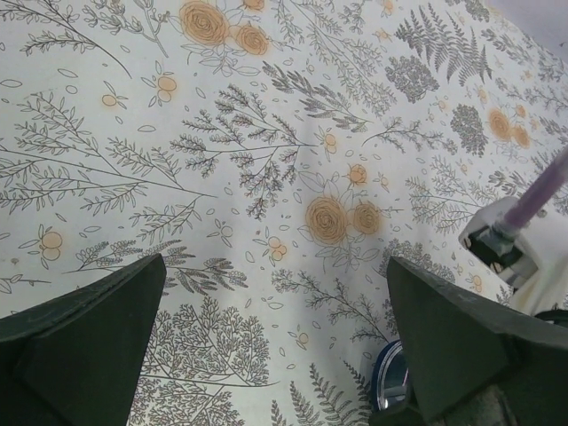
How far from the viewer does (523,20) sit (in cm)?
54.2

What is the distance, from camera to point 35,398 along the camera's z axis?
0.070 metres

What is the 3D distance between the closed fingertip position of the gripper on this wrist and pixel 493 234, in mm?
118

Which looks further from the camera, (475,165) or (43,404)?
(475,165)

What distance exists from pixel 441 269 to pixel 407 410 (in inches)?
6.20

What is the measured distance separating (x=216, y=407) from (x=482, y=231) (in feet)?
0.614

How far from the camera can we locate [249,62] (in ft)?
1.012

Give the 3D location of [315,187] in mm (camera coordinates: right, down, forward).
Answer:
(25, -20, 309)

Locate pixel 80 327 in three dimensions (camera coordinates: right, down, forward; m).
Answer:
(-0.047, 0.026, 0.086)

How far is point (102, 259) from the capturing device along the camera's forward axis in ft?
0.739

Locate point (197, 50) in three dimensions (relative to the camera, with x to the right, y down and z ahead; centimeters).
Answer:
(-6.6, -12.3, 28.8)

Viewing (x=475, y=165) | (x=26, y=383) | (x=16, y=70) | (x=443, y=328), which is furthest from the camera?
(x=475, y=165)

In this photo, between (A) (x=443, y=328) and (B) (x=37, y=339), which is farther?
(A) (x=443, y=328)

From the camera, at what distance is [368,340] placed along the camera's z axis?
29.9 cm

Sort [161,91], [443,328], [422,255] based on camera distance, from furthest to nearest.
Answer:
1. [422,255]
2. [161,91]
3. [443,328]

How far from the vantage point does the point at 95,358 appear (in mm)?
93

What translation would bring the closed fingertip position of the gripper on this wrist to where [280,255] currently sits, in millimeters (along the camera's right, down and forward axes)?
(1, 11, 132)

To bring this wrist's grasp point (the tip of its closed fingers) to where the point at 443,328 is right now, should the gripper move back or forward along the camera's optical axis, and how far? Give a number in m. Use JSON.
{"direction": "back", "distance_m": 0.050}

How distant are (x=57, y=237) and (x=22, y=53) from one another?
117 mm

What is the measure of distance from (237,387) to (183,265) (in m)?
0.086

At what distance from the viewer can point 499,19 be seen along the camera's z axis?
51.3 centimetres

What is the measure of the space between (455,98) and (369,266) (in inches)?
9.29

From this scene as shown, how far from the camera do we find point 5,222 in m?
0.207

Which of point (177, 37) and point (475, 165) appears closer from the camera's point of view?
point (177, 37)

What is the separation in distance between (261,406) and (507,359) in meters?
0.211

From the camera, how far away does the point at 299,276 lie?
284 mm

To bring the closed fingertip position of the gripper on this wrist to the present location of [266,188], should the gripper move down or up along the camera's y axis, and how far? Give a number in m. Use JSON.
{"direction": "up", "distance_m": 0.039}
